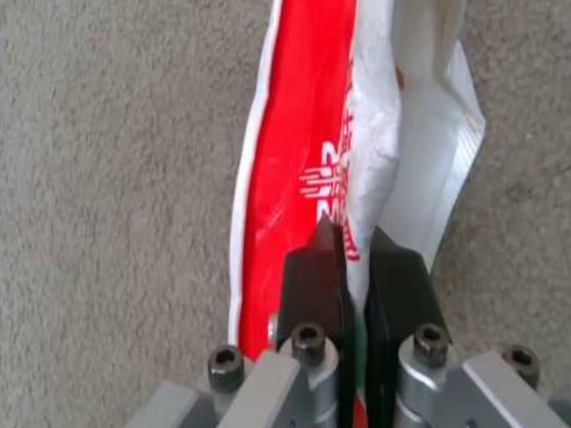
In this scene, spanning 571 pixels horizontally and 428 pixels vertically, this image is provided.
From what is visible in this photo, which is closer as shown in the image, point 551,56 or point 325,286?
point 325,286

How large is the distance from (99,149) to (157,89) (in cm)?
4.1

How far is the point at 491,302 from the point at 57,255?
0.210 m

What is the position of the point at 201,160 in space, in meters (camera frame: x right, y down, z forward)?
(-0.039, -0.019, 0.194)

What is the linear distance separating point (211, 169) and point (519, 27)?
5.27 inches

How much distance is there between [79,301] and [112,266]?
0.025m

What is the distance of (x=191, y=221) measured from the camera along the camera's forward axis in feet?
0.629

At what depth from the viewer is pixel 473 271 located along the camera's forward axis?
14.5 centimetres

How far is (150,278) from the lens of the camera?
196mm

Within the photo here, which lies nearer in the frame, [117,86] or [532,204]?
[532,204]

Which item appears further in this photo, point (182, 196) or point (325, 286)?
point (182, 196)

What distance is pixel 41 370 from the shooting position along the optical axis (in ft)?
0.711

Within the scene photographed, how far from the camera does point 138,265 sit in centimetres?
20.0

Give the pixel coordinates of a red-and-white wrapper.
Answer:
(308, 151)

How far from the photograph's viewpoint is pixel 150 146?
206mm

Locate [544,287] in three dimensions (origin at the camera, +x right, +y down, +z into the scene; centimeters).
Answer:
(9.1, 1.9, 13.7)

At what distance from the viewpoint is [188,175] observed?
0.642 feet

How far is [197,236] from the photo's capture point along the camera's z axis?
190 mm
